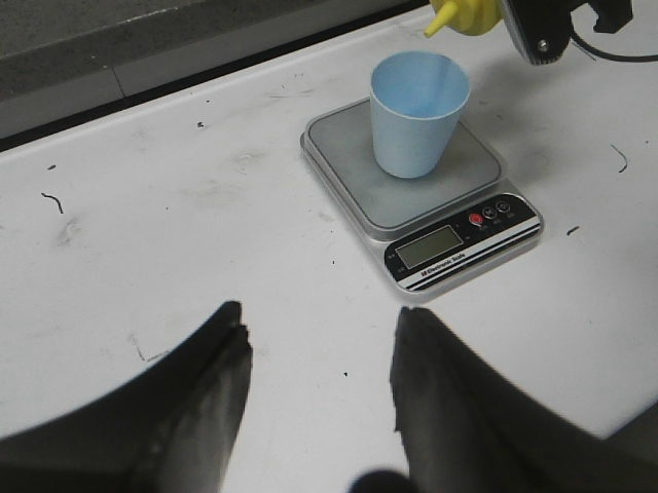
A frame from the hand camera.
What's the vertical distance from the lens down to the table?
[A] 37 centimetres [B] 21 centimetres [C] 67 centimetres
A
